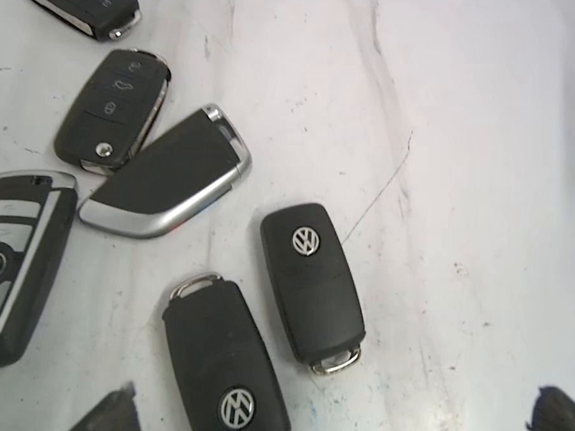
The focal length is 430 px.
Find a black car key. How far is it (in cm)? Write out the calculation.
Pixel: (218, 351)
Edges: (179, 388), (269, 358)
Span in the image = sqrt((269 - 179)^2 + (388 - 358)^2) = 95 px
Physical span: about 3.3 cm
Depth = focal length * physical span / span in the image = 430 * 3.3 / 95 = 14.9 cm
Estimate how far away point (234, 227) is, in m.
0.203
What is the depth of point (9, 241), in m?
0.163
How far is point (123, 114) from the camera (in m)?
0.200
